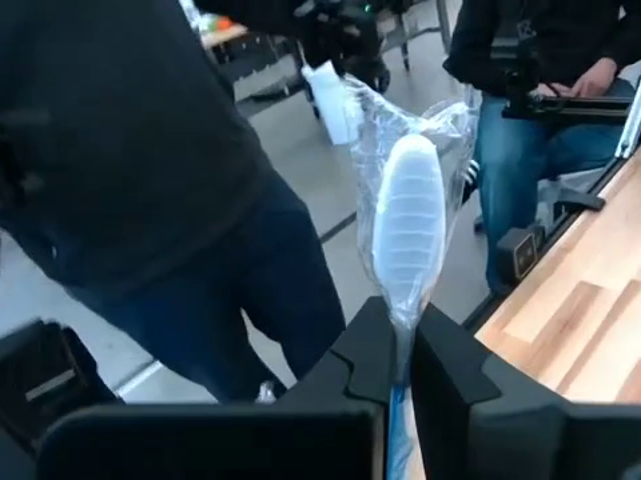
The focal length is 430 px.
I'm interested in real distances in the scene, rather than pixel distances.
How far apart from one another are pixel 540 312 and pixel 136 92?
0.582 metres

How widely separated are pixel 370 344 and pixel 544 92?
932mm

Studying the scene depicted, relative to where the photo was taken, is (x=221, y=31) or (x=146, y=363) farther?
(x=221, y=31)

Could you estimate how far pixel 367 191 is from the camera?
0.093 metres

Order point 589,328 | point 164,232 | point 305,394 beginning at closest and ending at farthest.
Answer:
1. point 305,394
2. point 589,328
3. point 164,232

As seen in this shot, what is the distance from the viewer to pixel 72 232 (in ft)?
2.155

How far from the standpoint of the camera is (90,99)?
0.578 meters

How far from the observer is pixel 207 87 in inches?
27.18

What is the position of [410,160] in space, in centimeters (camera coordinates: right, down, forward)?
(1.8, -1.6, 8.7)

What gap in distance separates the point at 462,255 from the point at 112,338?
171.1 centimetres

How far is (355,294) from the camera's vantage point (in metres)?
1.912

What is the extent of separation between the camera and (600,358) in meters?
0.390

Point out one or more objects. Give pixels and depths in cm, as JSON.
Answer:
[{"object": "wrapped toothbrush", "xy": [406, 212], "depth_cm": 8.7}]

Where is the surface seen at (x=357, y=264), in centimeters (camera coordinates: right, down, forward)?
(17.9, 11.8, 207.7)

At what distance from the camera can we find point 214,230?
0.744m

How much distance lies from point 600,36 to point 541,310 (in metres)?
1.297

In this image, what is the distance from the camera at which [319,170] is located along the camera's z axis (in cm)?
305.7

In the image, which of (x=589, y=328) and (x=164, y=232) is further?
(x=164, y=232)
